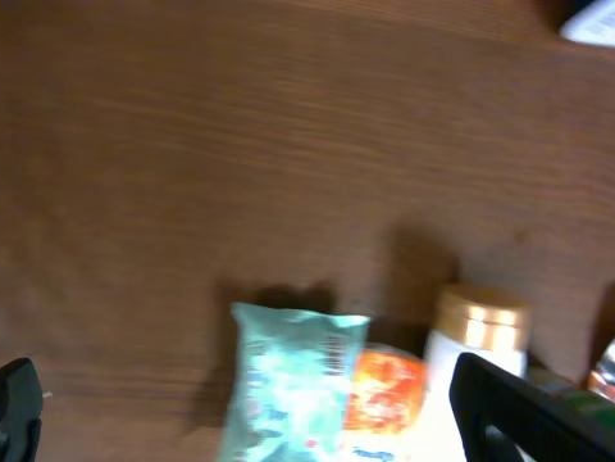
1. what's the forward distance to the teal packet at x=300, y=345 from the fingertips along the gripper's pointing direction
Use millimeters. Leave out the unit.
120
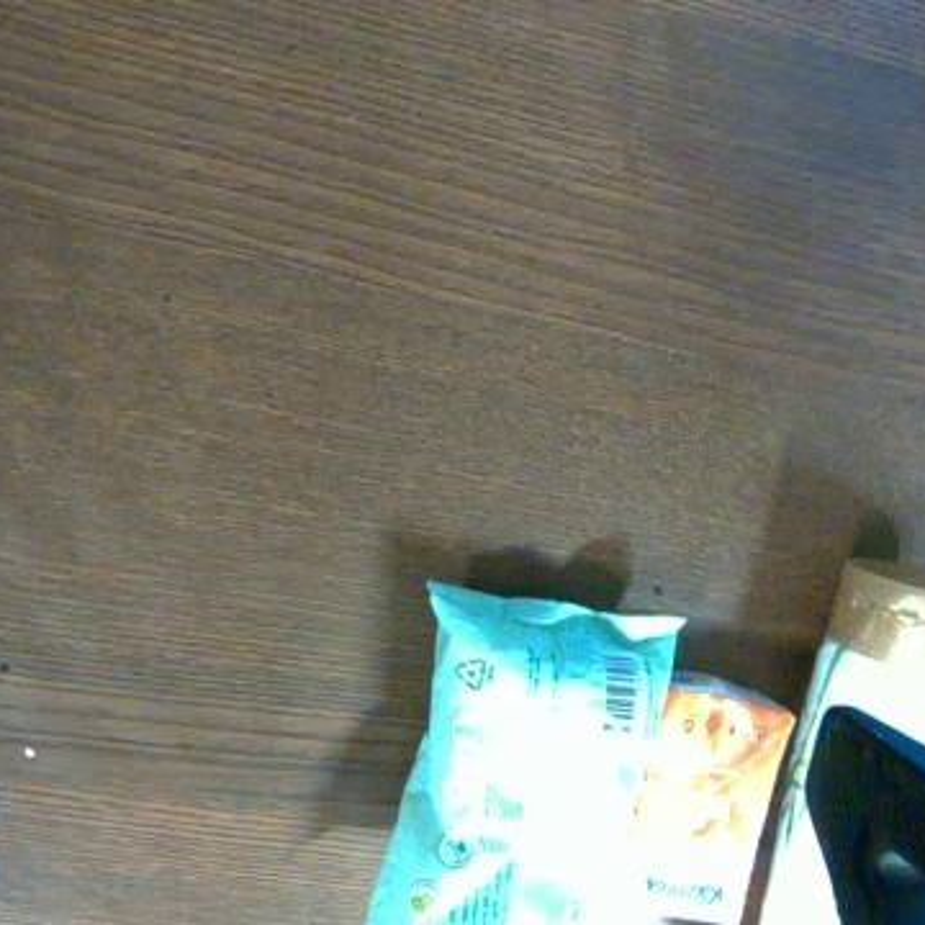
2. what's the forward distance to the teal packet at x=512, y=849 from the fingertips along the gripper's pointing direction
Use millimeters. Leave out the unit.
102
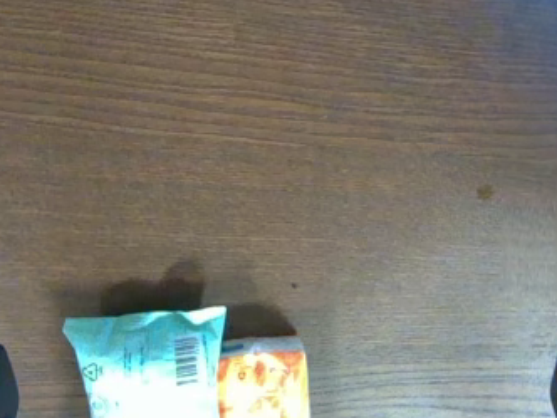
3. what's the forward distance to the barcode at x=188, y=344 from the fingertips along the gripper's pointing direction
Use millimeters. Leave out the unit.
141
